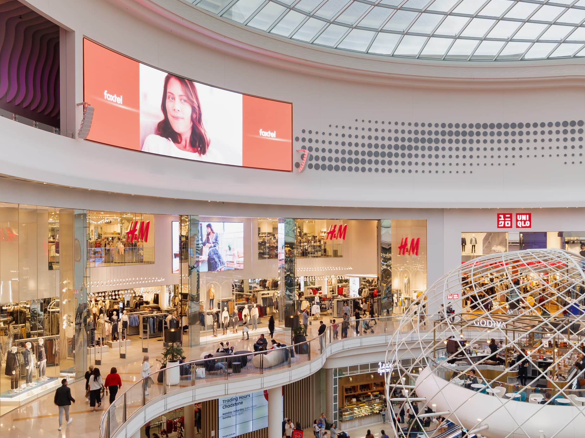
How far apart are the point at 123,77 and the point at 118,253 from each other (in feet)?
24.7

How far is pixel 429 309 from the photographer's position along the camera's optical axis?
103 feet

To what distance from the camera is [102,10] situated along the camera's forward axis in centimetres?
2172

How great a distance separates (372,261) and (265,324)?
828cm

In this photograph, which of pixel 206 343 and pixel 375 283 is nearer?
pixel 206 343

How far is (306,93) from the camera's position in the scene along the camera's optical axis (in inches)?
1177

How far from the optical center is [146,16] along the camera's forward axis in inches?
916

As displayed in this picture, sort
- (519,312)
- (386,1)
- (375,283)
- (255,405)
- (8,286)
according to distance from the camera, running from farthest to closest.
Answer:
(375,283), (386,1), (255,405), (8,286), (519,312)

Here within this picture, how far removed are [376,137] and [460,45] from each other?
6.32 m

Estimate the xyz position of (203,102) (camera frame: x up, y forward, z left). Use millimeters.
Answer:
(4735, 25812, 3546)

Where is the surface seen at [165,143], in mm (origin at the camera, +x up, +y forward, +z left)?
(2829, 23936, 4733)

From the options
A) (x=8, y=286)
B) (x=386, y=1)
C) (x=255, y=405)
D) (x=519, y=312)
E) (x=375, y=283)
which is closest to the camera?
(x=519, y=312)

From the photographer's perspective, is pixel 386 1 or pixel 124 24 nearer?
pixel 124 24

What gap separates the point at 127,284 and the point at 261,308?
649 centimetres

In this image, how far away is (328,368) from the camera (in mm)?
25747

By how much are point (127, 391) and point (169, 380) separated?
214cm

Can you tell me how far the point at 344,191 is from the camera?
99.3 feet

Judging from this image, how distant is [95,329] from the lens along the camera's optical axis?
78.4ft

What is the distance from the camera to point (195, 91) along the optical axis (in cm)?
2550

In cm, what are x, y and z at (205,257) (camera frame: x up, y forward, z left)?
(-160, 2553, 346)

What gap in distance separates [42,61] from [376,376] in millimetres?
18798

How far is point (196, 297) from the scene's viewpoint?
2504 cm

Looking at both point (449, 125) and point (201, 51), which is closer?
point (201, 51)
